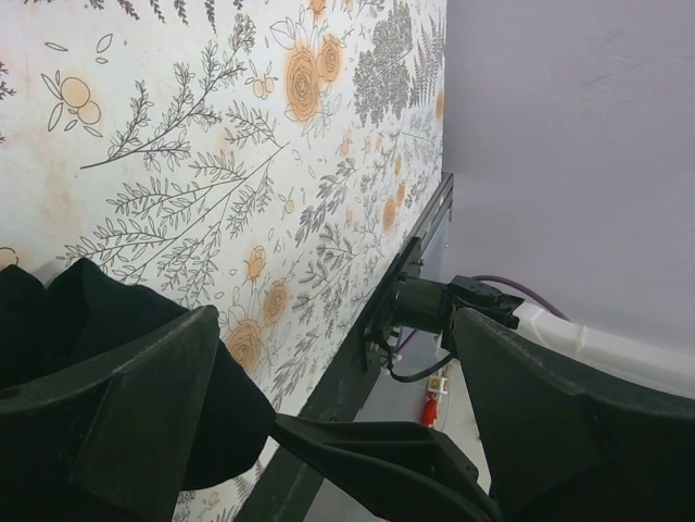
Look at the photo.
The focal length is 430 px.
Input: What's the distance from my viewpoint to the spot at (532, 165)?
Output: 64.4cm.
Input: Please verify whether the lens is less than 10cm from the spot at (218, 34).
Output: No.
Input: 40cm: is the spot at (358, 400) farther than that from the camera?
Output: Yes.
